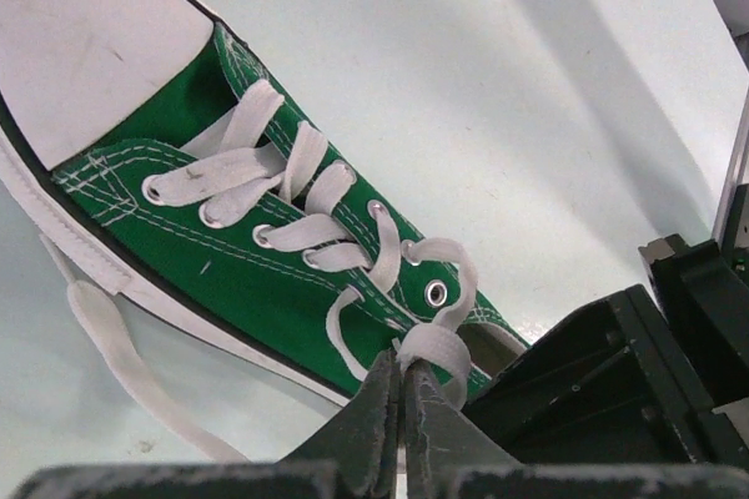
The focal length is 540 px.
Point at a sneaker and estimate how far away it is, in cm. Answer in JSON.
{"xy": [177, 180], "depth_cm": 15.1}
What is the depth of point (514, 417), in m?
0.153
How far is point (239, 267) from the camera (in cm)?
17.6
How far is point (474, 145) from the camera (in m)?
0.298
